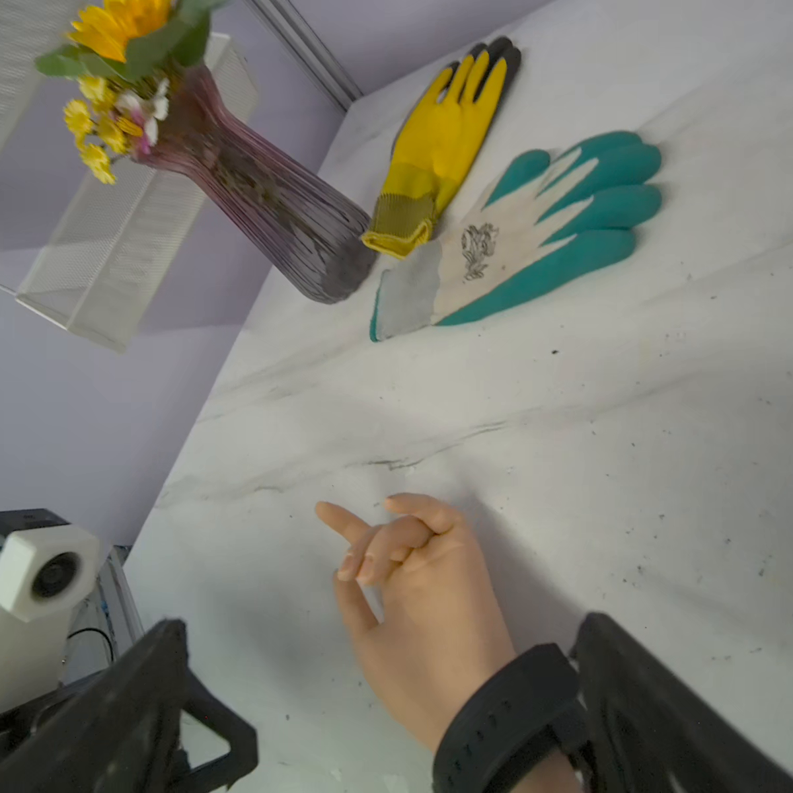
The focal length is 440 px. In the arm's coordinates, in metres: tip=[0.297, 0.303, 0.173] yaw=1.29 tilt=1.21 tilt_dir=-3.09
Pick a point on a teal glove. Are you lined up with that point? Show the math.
Teal glove: at (545, 226)
Going straight down, the gripper lands at: (618, 689)
Gap right in the picture ~ 0.034 m, ignoring height (the point only appears left of the landing spot because of the viewpoint)
Gap up in the picture ~ 0.236 m
Picture right, in the arm's axes = (cos(yaw), sin(yaw)) = (cos(1.29), sin(1.29)) = (0.277, 0.961)
Picture up, in the arm's axes = (-sin(yaw), cos(yaw)) = (-0.961, 0.277)
Move = gap right * picture right + gap up * picture up = 0.034 * (0.277, 0.961) + 0.236 * (-0.961, 0.277) = (-0.217, 0.098) m
New position = tip + move = (0.297, 0.303) + (-0.217, 0.098) = (0.080, 0.401) m
Distance to move = sqrt((-0.217)**2 + 0.098**2) = 0.238 m
Lined up (within 0.02 m)? 0.238 >= 0.02, so no
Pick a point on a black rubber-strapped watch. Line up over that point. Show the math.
Black rubber-strapped watch: at (523, 717)
Going straight down, the gripper lands at: (618, 689)
Gap right in the picture ~ -0.015 m
Gap up in the picture ~ -0.010 m
Picture right, in the arm's axes = (cos(yaw), sin(yaw)) = (cos(1.29), sin(1.29)) = (0.277, 0.961)
Picture up, in the arm's axes = (-sin(yaw), cos(yaw)) = (-0.961, 0.277)
Move = gap right * picture right + gap up * picture up = -0.015 * (0.277, 0.961) + (-0.010) * (-0.961, 0.277) = (0.005, -0.017) m
New position = tip + move = (0.297, 0.303) + (0.005, -0.017) = (0.302, 0.286) m
Distance to move = sqrt(0.005**2 + (-0.017)**2) = 0.018 m
Already lined up (within 0.02 m)? 0.018 < 0.02, so yes
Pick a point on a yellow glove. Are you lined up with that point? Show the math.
Yellow glove: at (444, 130)
Going straight down, the gripper lands at: (618, 689)
Gap right in the picture ~ -0.024 m
Gap up in the picture ~ 0.423 m
Picture right, in the arm's axes = (cos(yaw), sin(yaw)) = (cos(1.29), sin(1.29)) = (0.277, 0.961)
Picture up, in the arm's axes = (-sin(yaw), cos(yaw)) = (-0.961, 0.277)
Move = gap right * picture right + gap up * picture up = -0.024 * (0.277, 0.961) + 0.423 * (-0.961, 0.277) = (-0.413, 0.094) m
New position = tip + move = (0.297, 0.303) + (-0.413, 0.094) = (-0.116, 0.397) m
Distance to move = sqrt((-0.413)**2 + 0.094**2) = 0.424 m
Lined up (within 0.02 m)? 0.424 >= 0.02, so no
